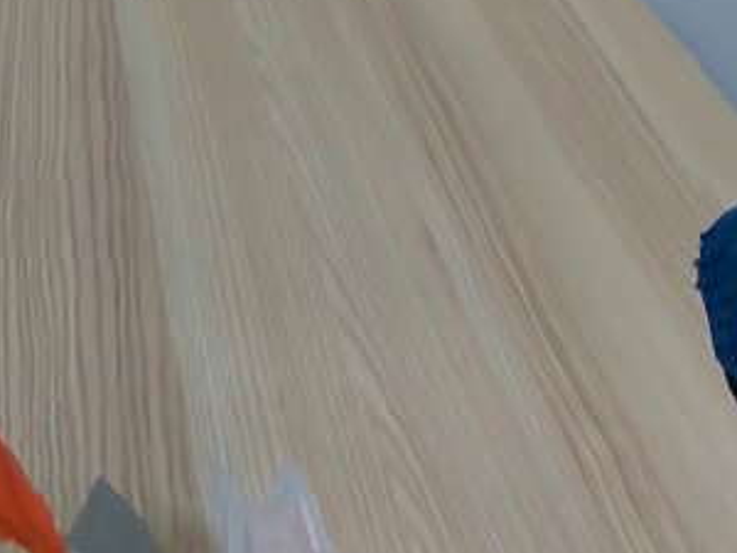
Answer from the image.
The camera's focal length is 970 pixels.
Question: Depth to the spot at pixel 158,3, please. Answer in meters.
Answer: 0.601m

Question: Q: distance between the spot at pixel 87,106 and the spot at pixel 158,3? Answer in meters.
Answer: 0.113m

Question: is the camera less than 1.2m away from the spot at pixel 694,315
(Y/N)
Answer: Y

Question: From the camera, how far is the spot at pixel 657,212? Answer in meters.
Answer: 0.546m

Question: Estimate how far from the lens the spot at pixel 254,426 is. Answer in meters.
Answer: 0.405m

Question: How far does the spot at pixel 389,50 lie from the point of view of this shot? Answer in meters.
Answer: 0.610m

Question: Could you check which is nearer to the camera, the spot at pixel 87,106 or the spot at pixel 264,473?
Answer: the spot at pixel 264,473

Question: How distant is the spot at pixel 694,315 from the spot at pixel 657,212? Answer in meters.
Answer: 0.077m

